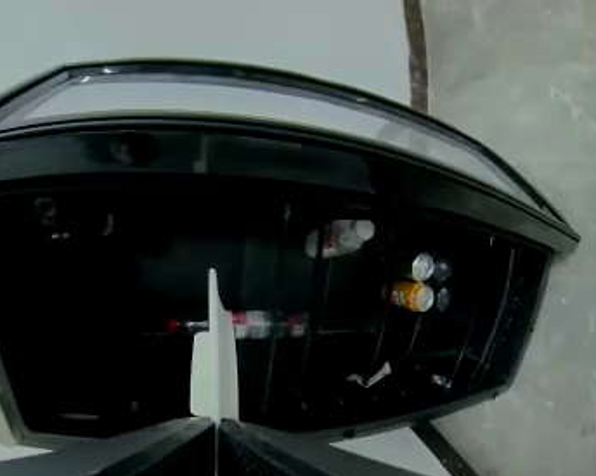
### What's the depth of the surface at [84, 141] in this frame? Measure in centimetres.
~15.7 cm.

### Which is at a greater distance from the camera, the surface at [77, 153] or the surface at [430, 355]?
The surface at [430, 355].

### Between the surface at [319, 331] and the surface at [161, 289], which is further from where the shot was taken?
The surface at [319, 331].

### Which is closer to the camera if you compare the surface at [16, 123] and the surface at [420, 90]?
The surface at [16, 123].

### Distance from the surface at [77, 153] to the surface at [84, 141]? Measure in centimetres.
~1.7 cm.

### Straight-line distance, the surface at [319, 331] to the surface at [430, 355]? Measure in centimetres.
~28.7 cm.

